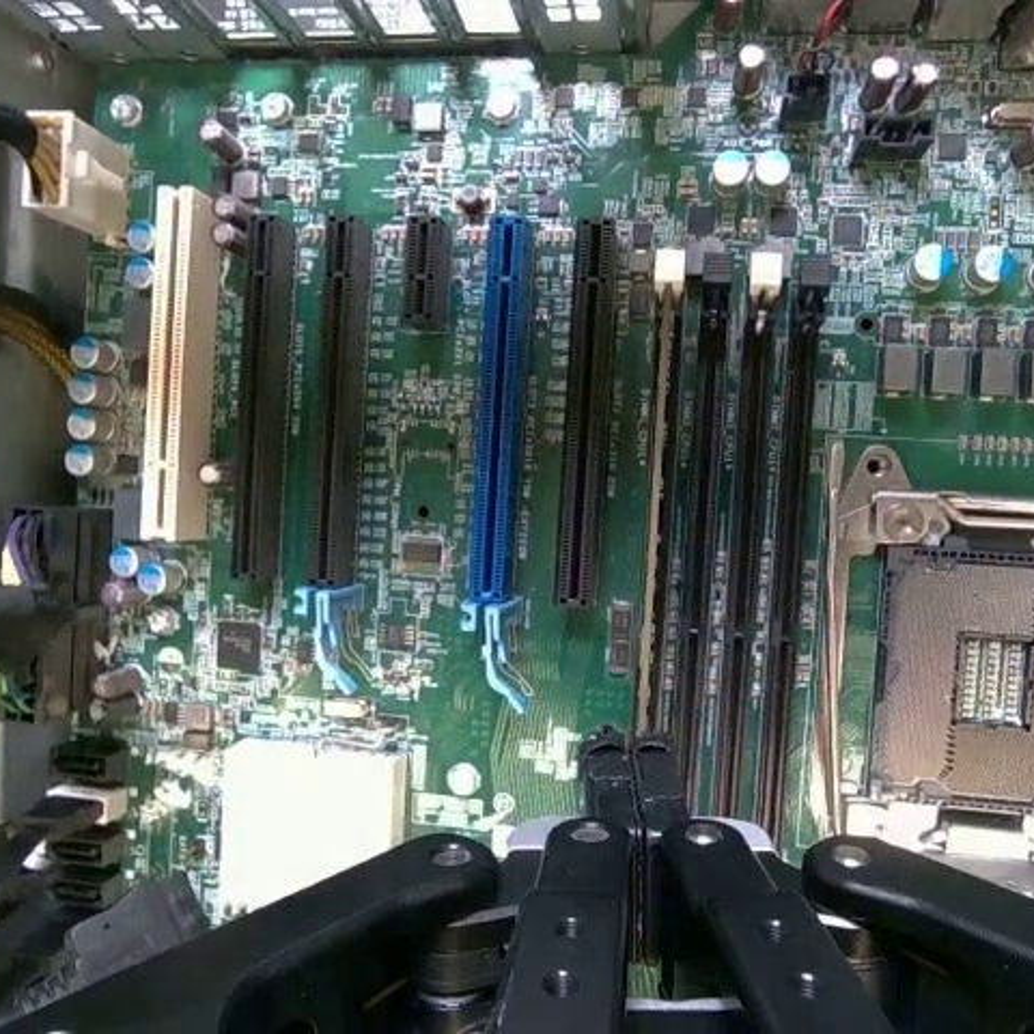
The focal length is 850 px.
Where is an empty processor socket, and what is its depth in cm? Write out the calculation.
Position in the image: (991, 671)
Edges: (986, 804), (1005, 555)
Size in pixels = sqrt((1005 - 986)^2 + (804 - 555)^2) = 250 px
True size ≈ 5.7 cm
Distance from the camera = focal length * true size / size in pixels = 850 * 5.7 / 250 = 19.4 cm
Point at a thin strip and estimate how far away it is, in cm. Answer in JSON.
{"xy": [655, 518], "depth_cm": 18.5}
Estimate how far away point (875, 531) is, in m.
0.19
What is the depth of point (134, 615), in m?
0.22
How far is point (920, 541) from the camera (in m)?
0.19
